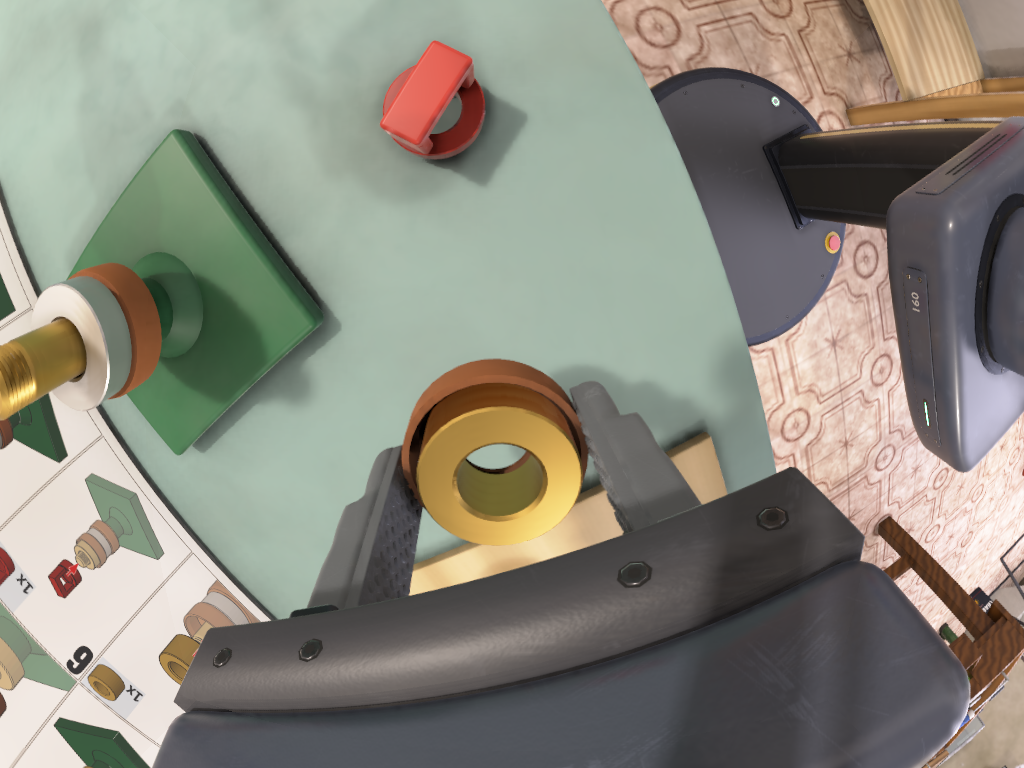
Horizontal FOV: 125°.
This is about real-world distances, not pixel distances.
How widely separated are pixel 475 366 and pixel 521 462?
0.040 metres

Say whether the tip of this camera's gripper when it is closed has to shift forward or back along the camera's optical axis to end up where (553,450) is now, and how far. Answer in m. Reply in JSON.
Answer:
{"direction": "back", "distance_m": 0.026}

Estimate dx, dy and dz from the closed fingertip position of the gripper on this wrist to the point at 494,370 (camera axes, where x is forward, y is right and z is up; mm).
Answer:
(-19, 1, 23)

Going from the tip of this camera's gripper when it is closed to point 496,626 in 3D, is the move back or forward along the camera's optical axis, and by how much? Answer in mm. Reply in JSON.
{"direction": "back", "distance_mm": 98}

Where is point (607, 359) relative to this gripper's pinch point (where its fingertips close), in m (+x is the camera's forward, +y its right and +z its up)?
(0.082, 0.055, 0.032)

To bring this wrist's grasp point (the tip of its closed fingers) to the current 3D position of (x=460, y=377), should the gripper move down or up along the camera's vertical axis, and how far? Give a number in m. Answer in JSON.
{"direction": "up", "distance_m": 0.021}

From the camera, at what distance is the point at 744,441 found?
0.262 meters

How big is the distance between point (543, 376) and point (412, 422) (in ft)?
0.138

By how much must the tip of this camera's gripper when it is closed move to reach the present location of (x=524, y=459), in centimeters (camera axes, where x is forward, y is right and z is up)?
(0.5, 1.0, -0.7)

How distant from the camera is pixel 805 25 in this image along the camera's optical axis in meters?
0.834

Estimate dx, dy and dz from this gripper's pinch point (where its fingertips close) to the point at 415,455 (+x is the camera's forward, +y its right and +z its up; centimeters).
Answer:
(-1.1, -2.4, -0.3)

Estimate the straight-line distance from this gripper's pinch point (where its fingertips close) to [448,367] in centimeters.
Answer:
8.6

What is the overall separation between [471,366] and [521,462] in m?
0.041

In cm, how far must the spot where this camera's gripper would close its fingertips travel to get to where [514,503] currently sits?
2.3

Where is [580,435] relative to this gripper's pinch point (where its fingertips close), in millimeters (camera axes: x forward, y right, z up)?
(-14, 27, 4)

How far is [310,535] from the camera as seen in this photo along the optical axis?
0.875ft

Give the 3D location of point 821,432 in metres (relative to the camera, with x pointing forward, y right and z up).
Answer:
(1.295, 1.013, -0.159)

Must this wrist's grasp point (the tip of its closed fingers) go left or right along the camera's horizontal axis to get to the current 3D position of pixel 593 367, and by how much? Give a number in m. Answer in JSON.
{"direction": "right", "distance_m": 0.048}

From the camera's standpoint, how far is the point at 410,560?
123mm

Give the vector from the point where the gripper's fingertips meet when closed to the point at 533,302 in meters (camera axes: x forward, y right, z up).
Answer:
(0.068, 0.016, 0.059)
